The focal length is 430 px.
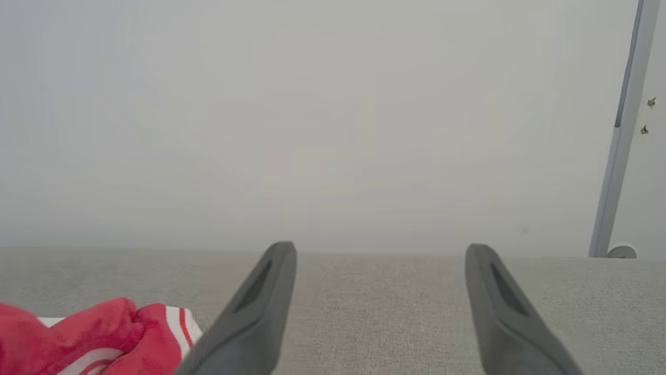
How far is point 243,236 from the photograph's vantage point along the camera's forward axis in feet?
2.064

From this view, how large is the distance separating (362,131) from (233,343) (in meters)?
0.483

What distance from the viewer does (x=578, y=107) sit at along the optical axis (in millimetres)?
504

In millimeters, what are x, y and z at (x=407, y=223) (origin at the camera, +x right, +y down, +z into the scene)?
(104, 50, 591)

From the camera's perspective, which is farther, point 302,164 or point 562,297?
point 302,164

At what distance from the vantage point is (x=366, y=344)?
0.998 feet

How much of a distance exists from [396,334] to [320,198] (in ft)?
0.996

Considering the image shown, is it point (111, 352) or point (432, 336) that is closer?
point (111, 352)

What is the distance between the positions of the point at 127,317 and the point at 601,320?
0.331m

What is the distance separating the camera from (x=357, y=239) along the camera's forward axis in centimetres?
60.9

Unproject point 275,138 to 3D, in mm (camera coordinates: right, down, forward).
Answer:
(-73, -63, 569)

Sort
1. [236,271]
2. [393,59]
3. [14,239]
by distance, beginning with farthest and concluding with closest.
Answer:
[14,239], [393,59], [236,271]

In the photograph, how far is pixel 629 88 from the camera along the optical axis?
0.494 m

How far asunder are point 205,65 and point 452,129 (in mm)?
315

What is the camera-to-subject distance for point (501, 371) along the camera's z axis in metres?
0.078

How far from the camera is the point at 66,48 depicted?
555 millimetres

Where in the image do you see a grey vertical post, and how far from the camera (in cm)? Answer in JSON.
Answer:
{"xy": [628, 129], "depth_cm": 51.4}

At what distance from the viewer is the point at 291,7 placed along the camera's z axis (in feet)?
1.651
